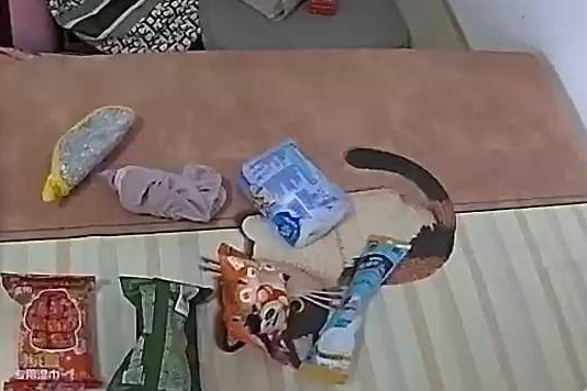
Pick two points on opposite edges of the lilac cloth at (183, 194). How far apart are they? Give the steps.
Physical span ≈ 10.7 cm
Edges: (115, 194), (230, 194)
Apparent span = 230 - 115 = 115 px
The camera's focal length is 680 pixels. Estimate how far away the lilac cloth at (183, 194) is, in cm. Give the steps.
Distance = focal length · physical span / apparent span = 680 · 10.7 / 115 = 63.3 cm
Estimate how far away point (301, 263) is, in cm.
64.2
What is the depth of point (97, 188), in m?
0.652
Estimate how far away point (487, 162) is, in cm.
75.6
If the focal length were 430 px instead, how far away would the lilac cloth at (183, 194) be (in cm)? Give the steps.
Distance = focal length · physical span / apparent span = 430 · 10.7 / 115 = 40.0 cm
